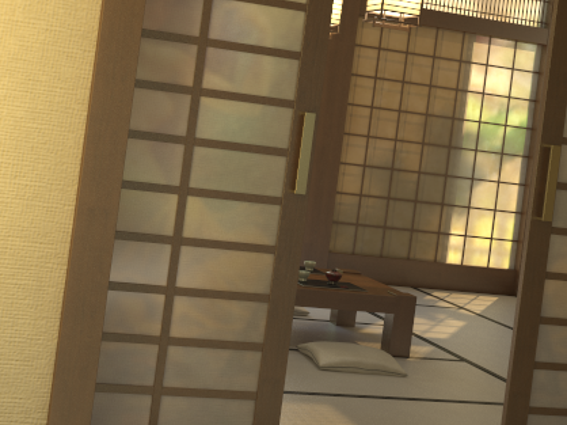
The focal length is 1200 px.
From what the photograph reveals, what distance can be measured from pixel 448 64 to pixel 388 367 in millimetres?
4517

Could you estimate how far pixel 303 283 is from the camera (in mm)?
6926

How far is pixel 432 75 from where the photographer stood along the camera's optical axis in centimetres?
1025

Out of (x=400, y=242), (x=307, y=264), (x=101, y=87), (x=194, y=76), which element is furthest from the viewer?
(x=400, y=242)

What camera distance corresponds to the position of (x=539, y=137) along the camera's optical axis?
4.76m

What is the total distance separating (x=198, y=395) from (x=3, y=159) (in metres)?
1.13

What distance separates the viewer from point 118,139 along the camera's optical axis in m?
4.07

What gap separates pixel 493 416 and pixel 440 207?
4802 millimetres

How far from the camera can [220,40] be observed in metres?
4.32

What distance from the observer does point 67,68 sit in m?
4.04

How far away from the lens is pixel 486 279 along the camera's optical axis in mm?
10564

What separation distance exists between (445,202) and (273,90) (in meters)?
6.20

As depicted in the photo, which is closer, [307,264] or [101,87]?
[101,87]

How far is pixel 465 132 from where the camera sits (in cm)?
1041

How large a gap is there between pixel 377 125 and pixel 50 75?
6332mm

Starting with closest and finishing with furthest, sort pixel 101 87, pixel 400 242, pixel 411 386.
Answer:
pixel 101 87
pixel 411 386
pixel 400 242

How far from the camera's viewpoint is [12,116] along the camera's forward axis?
4004 mm

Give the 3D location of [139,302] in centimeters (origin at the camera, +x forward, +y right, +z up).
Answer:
(434, -51, -32)

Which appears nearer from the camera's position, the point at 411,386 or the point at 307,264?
the point at 411,386

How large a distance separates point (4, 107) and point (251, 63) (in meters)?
0.91

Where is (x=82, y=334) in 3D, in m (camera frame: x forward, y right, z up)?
(4.10, -0.68, -0.41)

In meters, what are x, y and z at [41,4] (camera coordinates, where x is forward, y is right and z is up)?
(3.99, -0.81, 0.69)
